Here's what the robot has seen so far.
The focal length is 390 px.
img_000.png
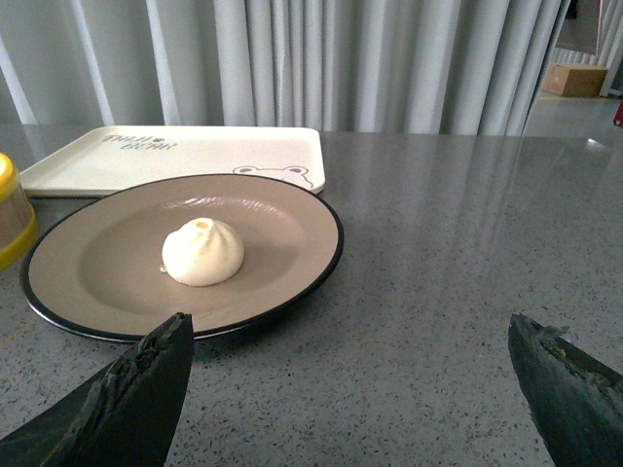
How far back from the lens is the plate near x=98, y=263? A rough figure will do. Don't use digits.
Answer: Twenty-nine centimetres
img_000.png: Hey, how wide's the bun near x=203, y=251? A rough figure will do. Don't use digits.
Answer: Six centimetres
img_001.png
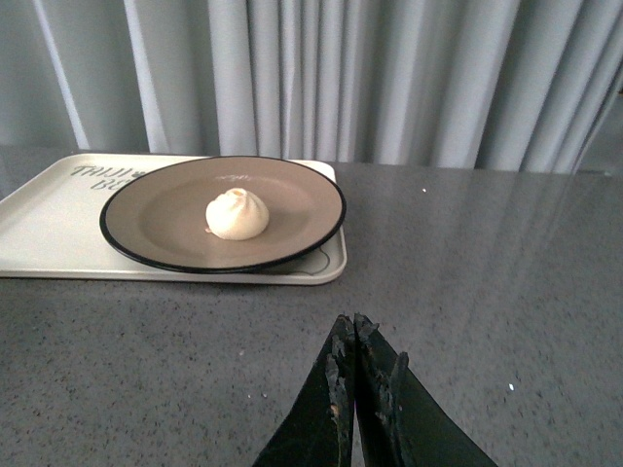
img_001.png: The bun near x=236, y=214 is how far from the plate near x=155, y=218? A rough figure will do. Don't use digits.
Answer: Nine centimetres
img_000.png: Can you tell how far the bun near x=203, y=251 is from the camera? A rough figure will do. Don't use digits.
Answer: Twenty-seven centimetres
